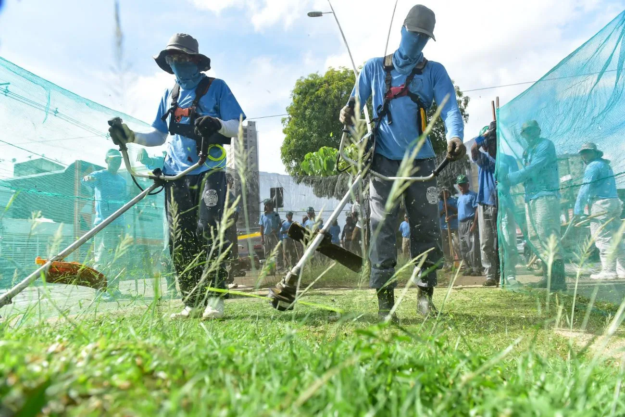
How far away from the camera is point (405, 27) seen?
11.9 ft

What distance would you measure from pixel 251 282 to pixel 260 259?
259 cm

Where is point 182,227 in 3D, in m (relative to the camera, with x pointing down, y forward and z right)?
(0.15, 3.73, -1.04)

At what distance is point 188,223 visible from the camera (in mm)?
3752

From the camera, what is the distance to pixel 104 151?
520cm

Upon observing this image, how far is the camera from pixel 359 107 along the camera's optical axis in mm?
1279

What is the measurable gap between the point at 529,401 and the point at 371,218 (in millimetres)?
2635

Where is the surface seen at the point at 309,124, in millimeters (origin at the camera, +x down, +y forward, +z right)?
(-4356, 24297, -138)

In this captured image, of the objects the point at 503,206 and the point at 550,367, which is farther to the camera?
the point at 503,206

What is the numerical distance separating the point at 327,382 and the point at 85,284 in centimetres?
203

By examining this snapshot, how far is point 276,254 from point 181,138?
98.1 inches

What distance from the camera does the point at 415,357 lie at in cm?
138

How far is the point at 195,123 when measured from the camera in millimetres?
3389

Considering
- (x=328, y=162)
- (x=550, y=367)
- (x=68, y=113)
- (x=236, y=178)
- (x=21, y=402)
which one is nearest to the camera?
(x=21, y=402)

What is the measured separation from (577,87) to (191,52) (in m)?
3.19

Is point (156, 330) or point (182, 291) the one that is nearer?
point (156, 330)

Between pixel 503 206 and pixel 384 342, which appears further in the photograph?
pixel 503 206

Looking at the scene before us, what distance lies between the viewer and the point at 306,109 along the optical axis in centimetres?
2473

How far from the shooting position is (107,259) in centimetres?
476

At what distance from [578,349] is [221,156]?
2.54m

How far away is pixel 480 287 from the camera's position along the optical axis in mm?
6270

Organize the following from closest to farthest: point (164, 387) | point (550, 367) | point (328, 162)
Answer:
point (164, 387), point (550, 367), point (328, 162)

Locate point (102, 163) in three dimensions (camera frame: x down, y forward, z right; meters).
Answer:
(-0.50, 5.16, -2.33)
